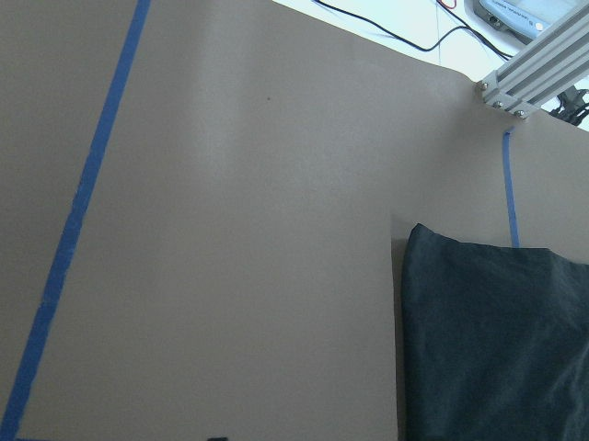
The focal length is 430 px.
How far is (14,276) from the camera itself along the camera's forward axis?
0.859 feet

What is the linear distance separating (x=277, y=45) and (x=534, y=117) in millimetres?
331

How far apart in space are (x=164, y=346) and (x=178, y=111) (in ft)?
0.59

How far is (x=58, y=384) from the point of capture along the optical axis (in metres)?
0.25

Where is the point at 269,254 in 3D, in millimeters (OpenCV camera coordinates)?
(-20, 24, 331)

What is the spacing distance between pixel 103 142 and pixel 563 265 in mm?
457

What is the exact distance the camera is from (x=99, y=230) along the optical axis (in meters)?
0.29

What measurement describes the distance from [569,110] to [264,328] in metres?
0.62

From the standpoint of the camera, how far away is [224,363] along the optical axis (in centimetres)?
29.1

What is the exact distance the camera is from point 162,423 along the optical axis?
0.27 m

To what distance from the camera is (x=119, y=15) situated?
351mm

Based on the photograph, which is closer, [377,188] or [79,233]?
[79,233]

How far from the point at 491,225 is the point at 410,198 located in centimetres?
9.8

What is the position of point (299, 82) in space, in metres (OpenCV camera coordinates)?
(0.004, -0.132, 0.400)

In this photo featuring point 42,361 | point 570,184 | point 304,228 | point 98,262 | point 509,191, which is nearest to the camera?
point 42,361

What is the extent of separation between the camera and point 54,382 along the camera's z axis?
9.90 inches

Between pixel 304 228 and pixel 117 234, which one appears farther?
pixel 304 228

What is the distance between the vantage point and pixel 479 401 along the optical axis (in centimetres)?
35.4

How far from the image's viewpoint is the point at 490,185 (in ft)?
1.48

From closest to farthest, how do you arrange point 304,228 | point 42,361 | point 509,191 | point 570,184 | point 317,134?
point 42,361 → point 304,228 → point 317,134 → point 509,191 → point 570,184

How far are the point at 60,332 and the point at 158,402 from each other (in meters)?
0.07

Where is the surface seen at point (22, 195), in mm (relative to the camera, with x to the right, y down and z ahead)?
(-178, -18, 279)

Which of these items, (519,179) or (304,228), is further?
(519,179)
